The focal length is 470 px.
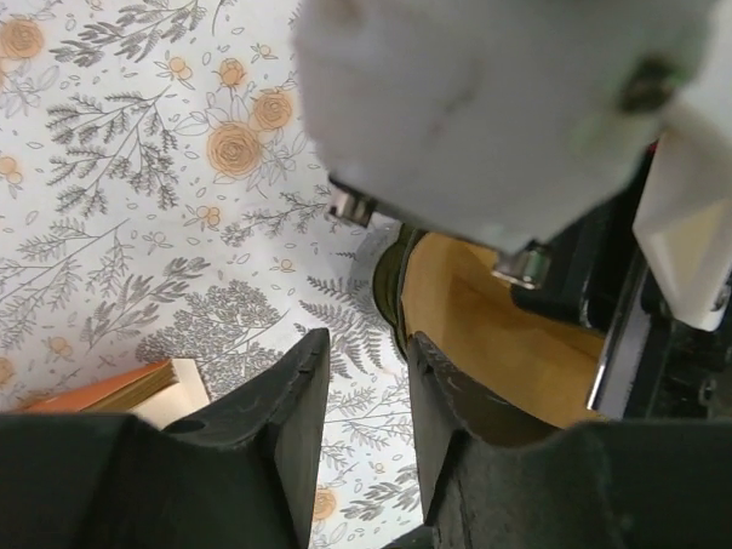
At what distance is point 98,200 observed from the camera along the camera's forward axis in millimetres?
342

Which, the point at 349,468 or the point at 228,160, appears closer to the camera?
the point at 228,160

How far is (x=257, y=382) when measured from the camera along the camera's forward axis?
97 millimetres

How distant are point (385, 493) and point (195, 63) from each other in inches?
14.28

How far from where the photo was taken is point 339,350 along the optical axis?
0.370 m

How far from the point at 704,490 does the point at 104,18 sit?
417 mm

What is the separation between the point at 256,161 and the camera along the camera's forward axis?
0.353m

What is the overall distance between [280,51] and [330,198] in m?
0.114

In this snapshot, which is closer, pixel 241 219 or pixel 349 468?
pixel 241 219

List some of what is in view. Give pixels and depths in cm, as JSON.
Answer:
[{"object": "filter", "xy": [492, 346], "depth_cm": 18.6}]

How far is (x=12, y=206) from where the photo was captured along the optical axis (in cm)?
33.5

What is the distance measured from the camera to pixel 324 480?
1.232 feet

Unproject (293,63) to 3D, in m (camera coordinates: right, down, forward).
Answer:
(-0.054, -0.158, 0.353)

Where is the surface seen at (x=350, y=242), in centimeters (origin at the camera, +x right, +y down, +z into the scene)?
(-1.2, -2.4, 36.6)

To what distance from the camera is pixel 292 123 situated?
354mm

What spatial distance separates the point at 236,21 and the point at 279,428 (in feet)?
1.160

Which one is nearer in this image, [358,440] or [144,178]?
[144,178]

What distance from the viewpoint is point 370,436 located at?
378mm
